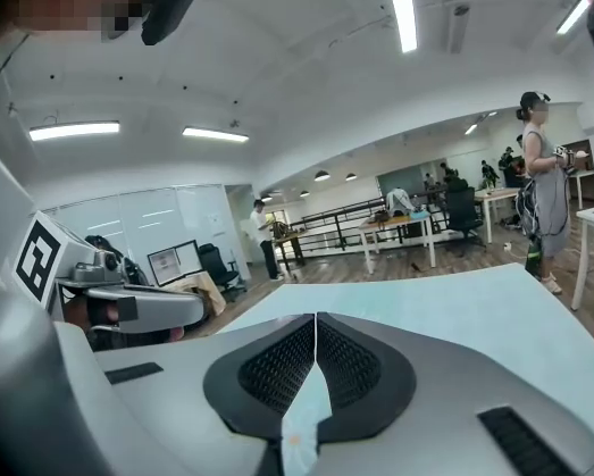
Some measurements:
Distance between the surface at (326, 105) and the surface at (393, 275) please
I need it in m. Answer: 3.30 m
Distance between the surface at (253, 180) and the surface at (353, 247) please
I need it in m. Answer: 2.91 m
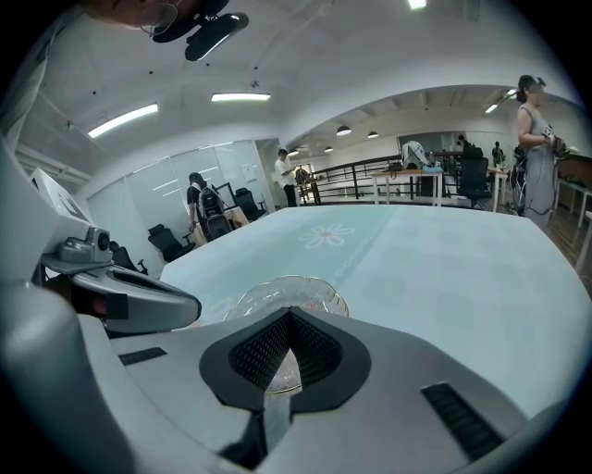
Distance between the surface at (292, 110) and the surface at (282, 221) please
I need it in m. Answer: 3.96 m
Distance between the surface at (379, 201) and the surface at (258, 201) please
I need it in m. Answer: 2.83 m
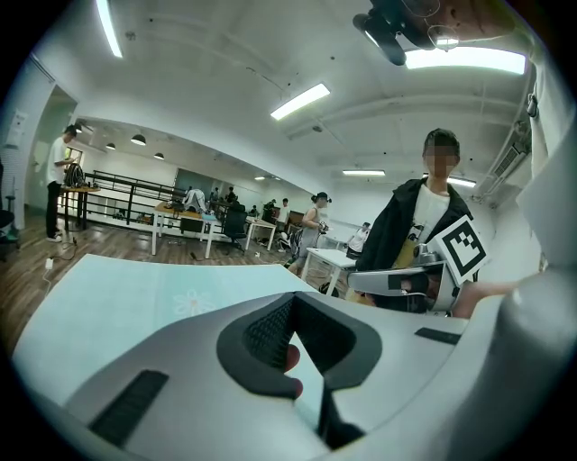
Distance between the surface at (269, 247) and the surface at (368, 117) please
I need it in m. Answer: 3.71 m
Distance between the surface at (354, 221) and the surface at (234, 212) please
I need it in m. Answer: 3.75 m
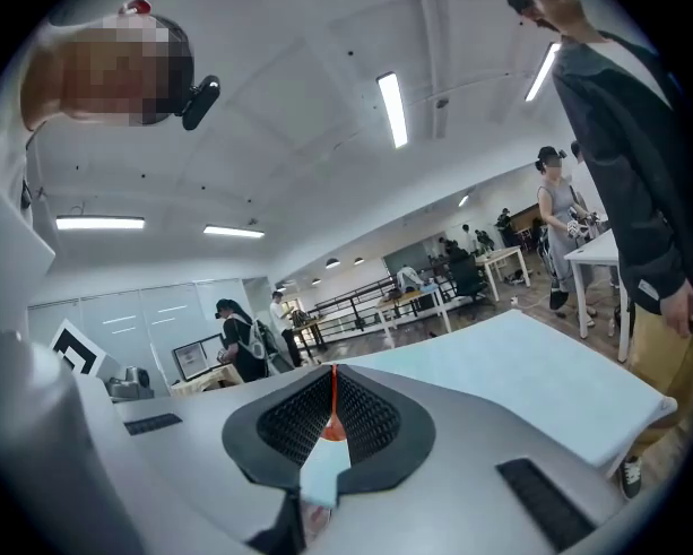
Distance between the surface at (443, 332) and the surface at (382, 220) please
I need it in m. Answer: 2.27 m
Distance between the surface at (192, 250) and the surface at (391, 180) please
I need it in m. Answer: 4.14 m
